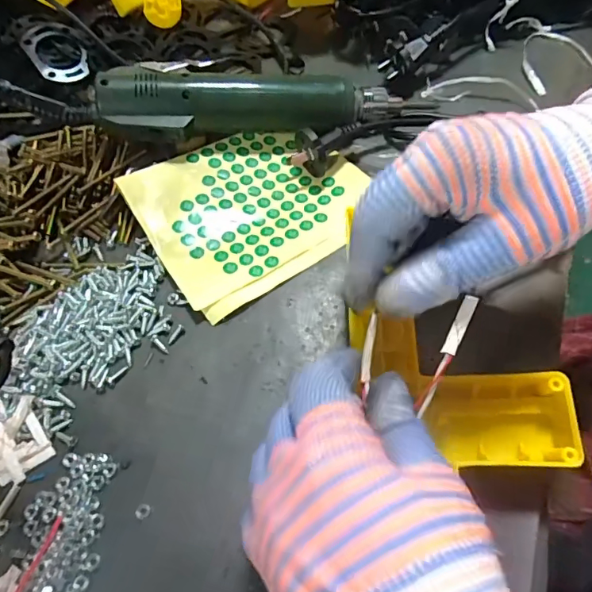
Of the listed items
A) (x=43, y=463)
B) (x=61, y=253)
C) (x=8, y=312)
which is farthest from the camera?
(x=61, y=253)

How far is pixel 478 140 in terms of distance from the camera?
0.180m

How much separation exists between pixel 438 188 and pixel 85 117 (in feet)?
0.870

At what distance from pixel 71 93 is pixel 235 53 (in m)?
0.148

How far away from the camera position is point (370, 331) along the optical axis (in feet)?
0.691

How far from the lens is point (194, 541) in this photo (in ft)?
0.768

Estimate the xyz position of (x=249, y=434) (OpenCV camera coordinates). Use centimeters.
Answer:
(-2.5, 7.5, 25.6)

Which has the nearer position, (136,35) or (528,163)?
(528,163)

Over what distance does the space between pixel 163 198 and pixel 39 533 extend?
214mm

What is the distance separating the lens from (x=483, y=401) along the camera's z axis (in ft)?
0.800

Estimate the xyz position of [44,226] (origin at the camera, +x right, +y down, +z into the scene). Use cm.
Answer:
(-17.7, -4.9, 33.7)

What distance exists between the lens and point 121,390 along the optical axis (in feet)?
0.905

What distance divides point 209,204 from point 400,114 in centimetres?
16.8

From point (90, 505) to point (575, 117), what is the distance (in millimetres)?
286

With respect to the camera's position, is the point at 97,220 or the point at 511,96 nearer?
the point at 97,220

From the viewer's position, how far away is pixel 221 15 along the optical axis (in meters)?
0.474

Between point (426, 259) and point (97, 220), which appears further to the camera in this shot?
point (97, 220)

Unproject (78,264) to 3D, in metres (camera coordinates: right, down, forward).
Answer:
(-0.146, -0.021, 0.322)

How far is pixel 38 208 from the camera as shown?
1.093 ft

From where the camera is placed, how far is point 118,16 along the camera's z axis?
0.460 m

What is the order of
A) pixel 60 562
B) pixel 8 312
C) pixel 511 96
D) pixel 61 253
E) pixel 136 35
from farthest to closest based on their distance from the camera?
pixel 136 35 > pixel 511 96 > pixel 61 253 > pixel 8 312 > pixel 60 562

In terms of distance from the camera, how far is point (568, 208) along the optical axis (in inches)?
7.22

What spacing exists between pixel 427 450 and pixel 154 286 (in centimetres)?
20.3
